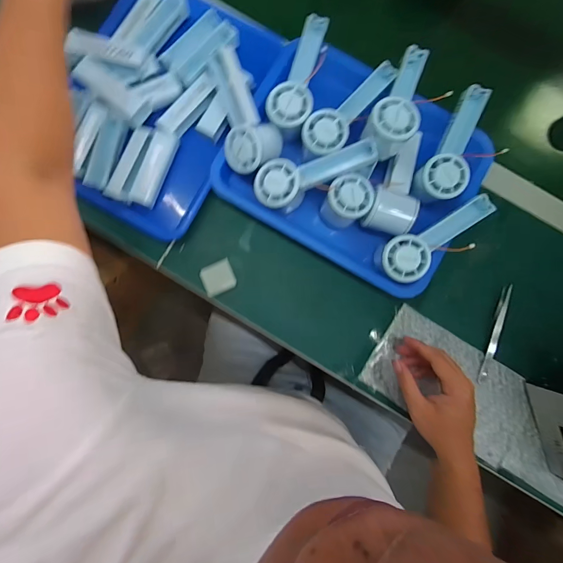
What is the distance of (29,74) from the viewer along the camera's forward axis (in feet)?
0.897

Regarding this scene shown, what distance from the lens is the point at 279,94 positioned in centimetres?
41.6

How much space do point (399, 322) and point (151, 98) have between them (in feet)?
1.523

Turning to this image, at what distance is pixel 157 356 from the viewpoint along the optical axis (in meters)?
1.151

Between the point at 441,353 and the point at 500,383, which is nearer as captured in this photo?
the point at 441,353

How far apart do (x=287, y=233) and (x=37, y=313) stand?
1.050 feet

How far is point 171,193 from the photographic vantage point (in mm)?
460

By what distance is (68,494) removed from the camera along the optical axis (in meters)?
0.160

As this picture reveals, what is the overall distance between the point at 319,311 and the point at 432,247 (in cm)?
16.8

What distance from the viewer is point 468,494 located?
38.9cm

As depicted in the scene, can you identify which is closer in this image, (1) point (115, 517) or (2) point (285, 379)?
(1) point (115, 517)

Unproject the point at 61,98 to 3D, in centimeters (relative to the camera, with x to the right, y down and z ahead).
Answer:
(-21.4, -17.9, 29.9)

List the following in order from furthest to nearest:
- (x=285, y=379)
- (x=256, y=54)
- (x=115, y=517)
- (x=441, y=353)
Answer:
(x=285, y=379) > (x=256, y=54) > (x=441, y=353) > (x=115, y=517)

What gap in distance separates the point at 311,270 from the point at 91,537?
0.368 meters

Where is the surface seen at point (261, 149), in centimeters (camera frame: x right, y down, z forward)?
(-2.6, -16.5, 39.9)

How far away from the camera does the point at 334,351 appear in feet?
1.548

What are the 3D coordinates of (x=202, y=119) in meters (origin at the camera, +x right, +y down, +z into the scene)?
(-0.111, -0.227, 0.443)

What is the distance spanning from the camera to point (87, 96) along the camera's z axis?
1.390 feet

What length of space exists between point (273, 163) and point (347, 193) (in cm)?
10.1

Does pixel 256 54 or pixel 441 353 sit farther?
pixel 256 54

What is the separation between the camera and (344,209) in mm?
414

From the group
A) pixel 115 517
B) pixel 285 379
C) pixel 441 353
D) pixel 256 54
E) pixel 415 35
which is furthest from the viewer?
pixel 415 35

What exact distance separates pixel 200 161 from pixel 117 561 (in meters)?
0.434
